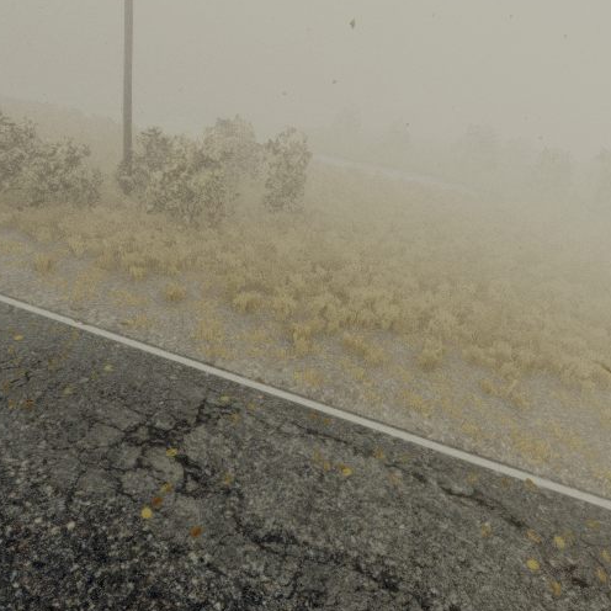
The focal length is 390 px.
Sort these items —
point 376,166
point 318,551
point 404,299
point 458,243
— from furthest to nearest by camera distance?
point 376,166, point 458,243, point 404,299, point 318,551

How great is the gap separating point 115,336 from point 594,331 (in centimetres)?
1137

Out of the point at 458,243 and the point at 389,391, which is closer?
the point at 389,391

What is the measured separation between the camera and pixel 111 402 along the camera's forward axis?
20.2 ft

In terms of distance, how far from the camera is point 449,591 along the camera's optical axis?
4.44 meters

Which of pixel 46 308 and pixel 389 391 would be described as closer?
pixel 389 391

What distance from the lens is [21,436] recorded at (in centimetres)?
539

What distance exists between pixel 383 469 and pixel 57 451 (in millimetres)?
4497

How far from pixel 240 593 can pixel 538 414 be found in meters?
6.19

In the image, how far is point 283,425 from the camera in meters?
6.24

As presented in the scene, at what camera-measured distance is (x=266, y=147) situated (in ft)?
45.8

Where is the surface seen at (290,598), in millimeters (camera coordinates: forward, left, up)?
(4180, 161, -3071)

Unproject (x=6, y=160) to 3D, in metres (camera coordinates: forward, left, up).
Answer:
(12.56, 9.58, 4.65)

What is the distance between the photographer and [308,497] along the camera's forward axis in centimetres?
521

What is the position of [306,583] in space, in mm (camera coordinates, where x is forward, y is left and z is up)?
(4321, -7, -3015)

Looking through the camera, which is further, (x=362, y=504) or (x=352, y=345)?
(x=352, y=345)

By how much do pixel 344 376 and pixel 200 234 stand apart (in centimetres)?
693

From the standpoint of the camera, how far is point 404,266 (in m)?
12.4

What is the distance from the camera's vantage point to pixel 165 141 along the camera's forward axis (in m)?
13.9

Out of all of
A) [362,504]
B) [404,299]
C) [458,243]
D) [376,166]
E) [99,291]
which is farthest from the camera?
[376,166]

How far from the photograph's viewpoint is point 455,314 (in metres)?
10.2

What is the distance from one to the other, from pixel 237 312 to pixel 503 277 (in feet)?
27.7
